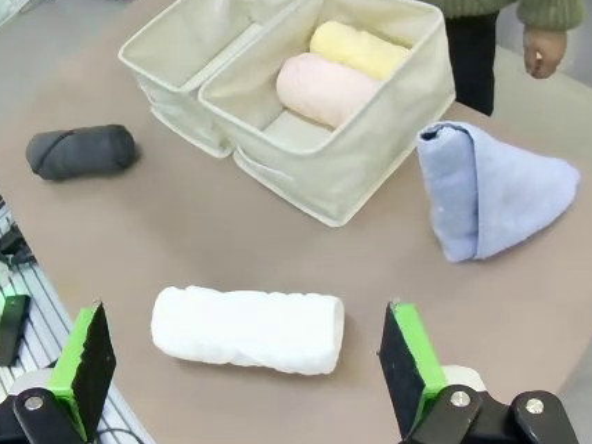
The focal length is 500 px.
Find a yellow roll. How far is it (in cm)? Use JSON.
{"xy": [343, 44], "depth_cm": 69.0}
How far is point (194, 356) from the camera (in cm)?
52.9
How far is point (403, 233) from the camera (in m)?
0.578
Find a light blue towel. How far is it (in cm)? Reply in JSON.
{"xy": [494, 192], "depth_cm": 44.4}
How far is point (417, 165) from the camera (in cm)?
62.5
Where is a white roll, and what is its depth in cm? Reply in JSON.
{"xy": [288, 334], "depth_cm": 47.4}
